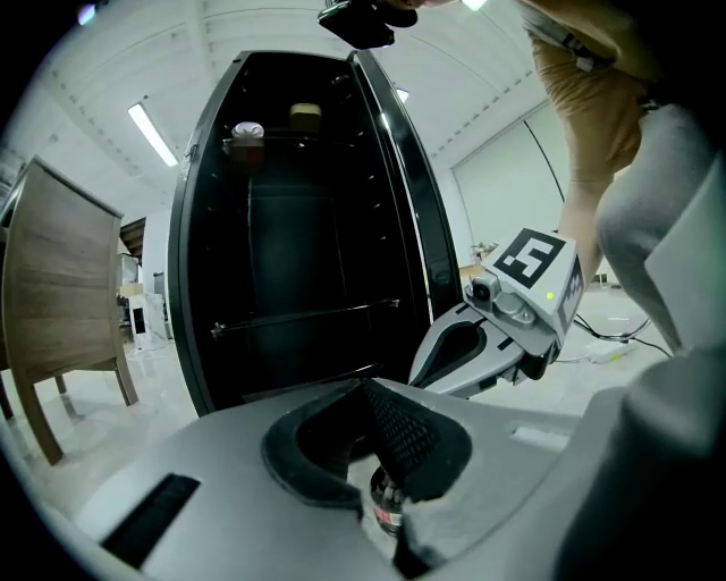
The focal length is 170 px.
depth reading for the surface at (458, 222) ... 337 cm
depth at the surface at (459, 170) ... 314 cm
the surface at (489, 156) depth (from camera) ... 249 cm
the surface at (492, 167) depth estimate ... 252 cm
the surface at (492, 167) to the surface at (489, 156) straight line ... 27 cm
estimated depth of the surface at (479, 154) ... 266 cm
